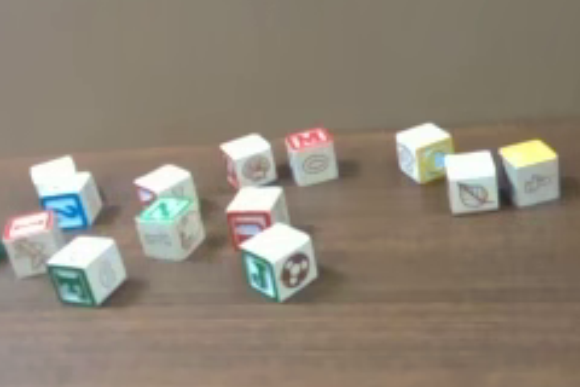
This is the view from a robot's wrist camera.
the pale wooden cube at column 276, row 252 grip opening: 0.044 m.
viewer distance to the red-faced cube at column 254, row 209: 0.489 m.
